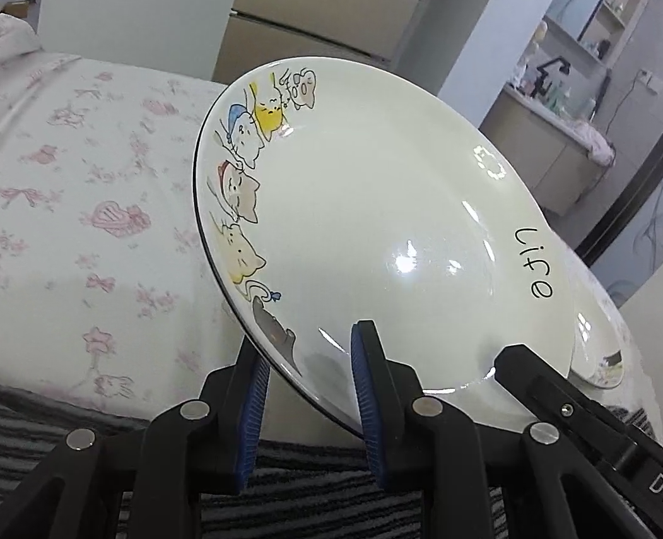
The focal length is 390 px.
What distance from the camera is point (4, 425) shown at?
0.12m

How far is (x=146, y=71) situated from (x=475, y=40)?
1.16 meters

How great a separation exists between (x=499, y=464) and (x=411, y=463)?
20mm

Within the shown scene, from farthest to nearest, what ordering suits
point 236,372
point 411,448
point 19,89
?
point 19,89 → point 236,372 → point 411,448

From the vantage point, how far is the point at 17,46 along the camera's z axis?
305mm

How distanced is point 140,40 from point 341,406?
1794 millimetres

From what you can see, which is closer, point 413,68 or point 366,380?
point 366,380

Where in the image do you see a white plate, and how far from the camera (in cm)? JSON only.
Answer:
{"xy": [375, 225], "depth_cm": 21.1}

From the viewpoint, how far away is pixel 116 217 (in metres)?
0.26

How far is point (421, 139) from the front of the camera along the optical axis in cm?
23.7

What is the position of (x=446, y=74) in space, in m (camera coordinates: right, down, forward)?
(0.427, -0.691, 1.233)

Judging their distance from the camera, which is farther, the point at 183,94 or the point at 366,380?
the point at 183,94

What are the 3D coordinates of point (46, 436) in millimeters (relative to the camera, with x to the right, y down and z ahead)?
(-124, 78, 126)

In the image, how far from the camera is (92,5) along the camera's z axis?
1.14m

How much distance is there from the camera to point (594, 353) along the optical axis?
0.39 meters

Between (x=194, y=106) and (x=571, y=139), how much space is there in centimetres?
167.0

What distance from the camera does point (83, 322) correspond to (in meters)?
0.19

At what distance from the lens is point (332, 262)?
0.19 meters
